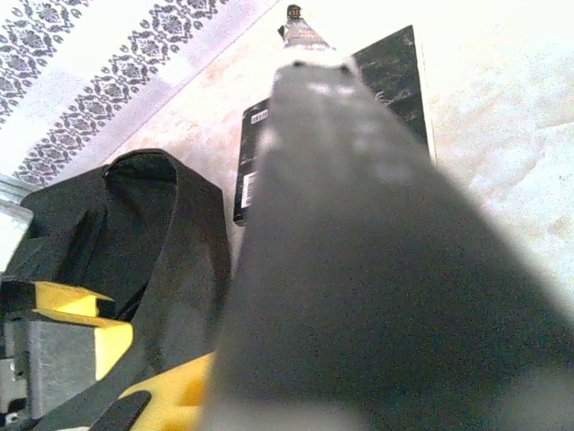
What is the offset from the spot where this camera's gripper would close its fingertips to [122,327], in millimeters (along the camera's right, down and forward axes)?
(-114, 39, 148)

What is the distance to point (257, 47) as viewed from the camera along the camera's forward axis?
1.636ft

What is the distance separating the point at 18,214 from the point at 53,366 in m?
0.104

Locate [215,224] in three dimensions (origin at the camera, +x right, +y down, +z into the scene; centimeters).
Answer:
(-7.3, 0.6, 36.0)

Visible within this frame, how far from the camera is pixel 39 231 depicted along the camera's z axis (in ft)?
1.576

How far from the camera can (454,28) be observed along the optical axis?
29.9cm

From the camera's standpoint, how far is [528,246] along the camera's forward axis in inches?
8.31

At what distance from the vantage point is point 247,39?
0.527m

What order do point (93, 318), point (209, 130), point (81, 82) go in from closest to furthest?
point (93, 318)
point (209, 130)
point (81, 82)

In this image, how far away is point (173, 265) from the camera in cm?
29.8

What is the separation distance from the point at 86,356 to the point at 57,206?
1.124ft

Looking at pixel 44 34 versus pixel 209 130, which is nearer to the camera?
pixel 209 130

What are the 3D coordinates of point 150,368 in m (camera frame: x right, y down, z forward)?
(-0.118, 0.128, 0.301)

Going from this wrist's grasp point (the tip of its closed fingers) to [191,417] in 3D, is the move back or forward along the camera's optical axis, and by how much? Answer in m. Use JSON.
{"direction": "back", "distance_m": 0.036}

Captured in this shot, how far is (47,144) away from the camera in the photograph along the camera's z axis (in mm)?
731

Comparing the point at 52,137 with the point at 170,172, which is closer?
the point at 170,172

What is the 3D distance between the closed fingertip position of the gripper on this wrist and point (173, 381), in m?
0.035

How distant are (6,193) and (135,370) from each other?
2.442 ft

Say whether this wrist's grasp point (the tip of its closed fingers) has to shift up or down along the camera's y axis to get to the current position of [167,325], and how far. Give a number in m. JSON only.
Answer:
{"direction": "down", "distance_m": 0.054}

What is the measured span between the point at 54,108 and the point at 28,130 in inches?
3.61

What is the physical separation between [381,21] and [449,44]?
92 millimetres

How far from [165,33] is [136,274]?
40.6 cm

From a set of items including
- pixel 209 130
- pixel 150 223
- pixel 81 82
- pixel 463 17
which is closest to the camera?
pixel 463 17

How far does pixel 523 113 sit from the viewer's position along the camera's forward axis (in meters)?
0.239

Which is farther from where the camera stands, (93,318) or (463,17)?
(463,17)

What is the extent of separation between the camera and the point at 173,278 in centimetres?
29.8

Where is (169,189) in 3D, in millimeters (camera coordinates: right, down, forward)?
(-144, -36, 430)
